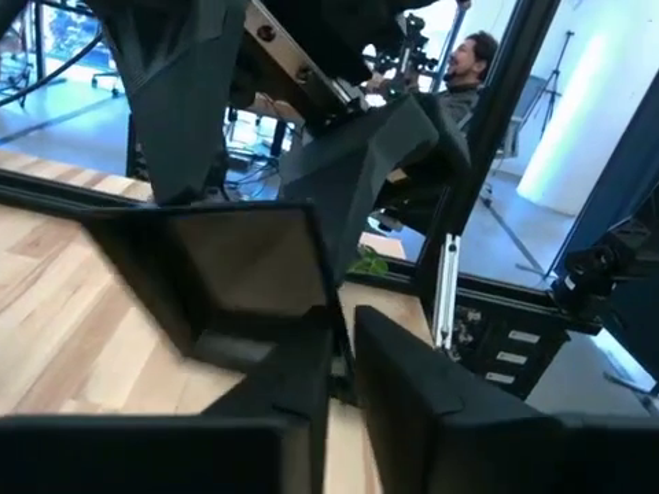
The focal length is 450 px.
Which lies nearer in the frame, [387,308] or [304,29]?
[304,29]

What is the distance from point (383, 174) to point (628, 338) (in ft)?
9.329

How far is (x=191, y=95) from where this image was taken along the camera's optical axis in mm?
97

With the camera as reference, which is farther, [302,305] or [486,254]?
[486,254]

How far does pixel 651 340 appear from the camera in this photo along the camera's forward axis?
7.649 ft

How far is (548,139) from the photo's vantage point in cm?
405.1

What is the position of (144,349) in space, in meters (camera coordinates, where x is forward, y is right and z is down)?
(0.432, -0.185, 0.102)

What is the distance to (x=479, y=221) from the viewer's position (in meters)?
3.852

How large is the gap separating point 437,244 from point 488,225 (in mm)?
3405

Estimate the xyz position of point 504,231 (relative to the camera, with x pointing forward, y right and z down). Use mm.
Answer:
(3784, 1450, -131)

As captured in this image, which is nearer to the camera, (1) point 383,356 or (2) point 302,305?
(1) point 383,356

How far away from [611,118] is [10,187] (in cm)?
403.2

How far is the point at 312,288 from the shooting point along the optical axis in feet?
0.365

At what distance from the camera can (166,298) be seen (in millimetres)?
122

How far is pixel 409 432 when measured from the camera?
6.9cm

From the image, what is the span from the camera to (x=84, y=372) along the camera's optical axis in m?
0.387

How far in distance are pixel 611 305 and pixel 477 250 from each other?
2.668 metres
